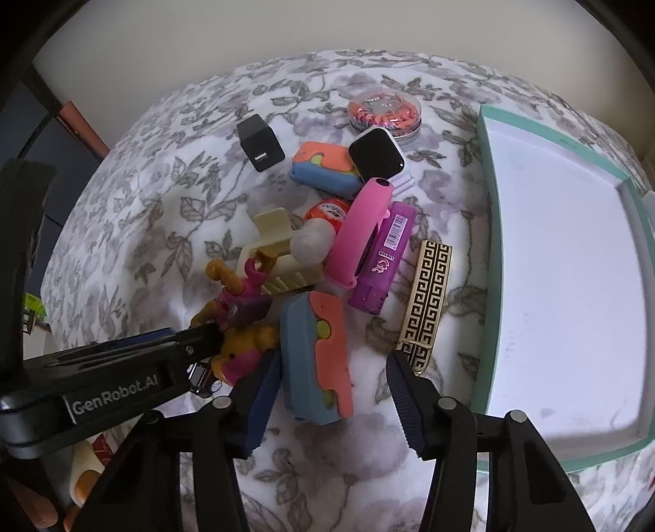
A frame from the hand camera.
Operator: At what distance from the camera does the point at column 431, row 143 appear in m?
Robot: 0.19 m
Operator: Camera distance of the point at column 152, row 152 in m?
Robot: 0.32 m
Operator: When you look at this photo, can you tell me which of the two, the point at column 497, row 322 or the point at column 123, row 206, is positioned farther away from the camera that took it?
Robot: The point at column 123, row 206
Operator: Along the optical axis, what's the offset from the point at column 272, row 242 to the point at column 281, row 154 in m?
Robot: 0.05 m
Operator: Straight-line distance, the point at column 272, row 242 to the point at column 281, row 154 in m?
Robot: 0.11 m
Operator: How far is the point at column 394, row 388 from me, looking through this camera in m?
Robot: 0.11 m
